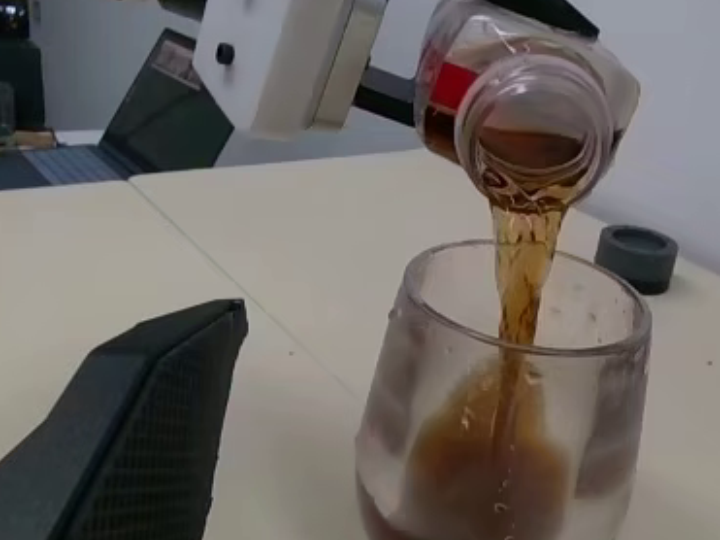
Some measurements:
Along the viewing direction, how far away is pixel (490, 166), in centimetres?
Depth: 20.2 centimetres.
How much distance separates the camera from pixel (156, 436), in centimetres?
7.5 centimetres from the camera.
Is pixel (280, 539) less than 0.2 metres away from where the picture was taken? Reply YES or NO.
NO
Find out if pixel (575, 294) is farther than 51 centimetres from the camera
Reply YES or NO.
NO
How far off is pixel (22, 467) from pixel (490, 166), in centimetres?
Around 15.6 centimetres, point to point.
